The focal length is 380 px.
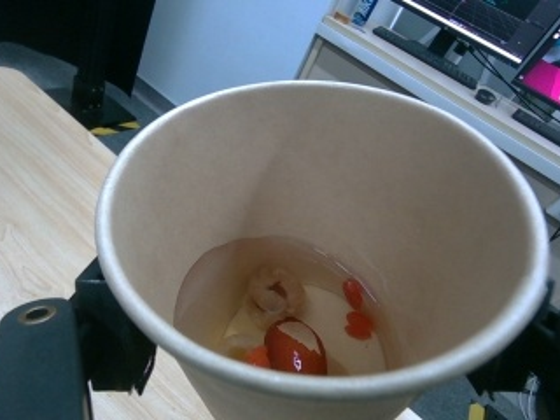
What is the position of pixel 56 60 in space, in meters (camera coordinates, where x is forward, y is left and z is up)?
(1.614, 0.982, 0.659)

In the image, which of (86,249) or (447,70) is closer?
(86,249)

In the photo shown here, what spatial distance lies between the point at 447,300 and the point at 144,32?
1721 millimetres

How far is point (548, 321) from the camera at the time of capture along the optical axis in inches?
2.76

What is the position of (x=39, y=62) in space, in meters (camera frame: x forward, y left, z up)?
(1.546, 1.017, 0.626)

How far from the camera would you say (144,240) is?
8.5 centimetres

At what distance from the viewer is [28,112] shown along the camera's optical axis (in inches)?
19.96

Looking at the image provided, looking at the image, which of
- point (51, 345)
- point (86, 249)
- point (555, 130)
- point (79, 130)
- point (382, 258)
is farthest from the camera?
point (555, 130)

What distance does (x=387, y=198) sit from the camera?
0.12m

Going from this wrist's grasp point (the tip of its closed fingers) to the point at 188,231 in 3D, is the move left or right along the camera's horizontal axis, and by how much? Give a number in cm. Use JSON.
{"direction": "left", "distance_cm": 3.0}

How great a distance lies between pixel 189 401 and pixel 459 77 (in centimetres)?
144.0

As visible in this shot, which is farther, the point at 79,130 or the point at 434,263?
the point at 79,130

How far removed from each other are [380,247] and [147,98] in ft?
6.37

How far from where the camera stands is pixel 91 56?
146.2cm

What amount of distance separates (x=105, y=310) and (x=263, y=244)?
0.270 feet

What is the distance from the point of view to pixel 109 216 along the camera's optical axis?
0.228ft

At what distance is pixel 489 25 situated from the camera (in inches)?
57.20

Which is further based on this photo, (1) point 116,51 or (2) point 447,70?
(1) point 116,51

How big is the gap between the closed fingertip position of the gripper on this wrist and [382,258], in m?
0.04

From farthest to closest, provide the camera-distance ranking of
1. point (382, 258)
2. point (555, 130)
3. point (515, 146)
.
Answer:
point (555, 130) → point (515, 146) → point (382, 258)

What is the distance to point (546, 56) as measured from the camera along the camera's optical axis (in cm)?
137.9

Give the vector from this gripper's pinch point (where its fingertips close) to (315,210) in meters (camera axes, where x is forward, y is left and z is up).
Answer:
(0.026, -0.010, 0.008)

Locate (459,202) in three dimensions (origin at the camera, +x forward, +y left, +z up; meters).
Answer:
(0.091, -0.042, 0.002)

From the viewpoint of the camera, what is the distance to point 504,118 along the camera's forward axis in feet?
4.10

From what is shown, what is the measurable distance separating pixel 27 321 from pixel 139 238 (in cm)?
2.7

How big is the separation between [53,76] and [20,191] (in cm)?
144.1

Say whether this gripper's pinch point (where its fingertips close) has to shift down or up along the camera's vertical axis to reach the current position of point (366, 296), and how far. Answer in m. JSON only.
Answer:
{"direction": "down", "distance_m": 0.023}
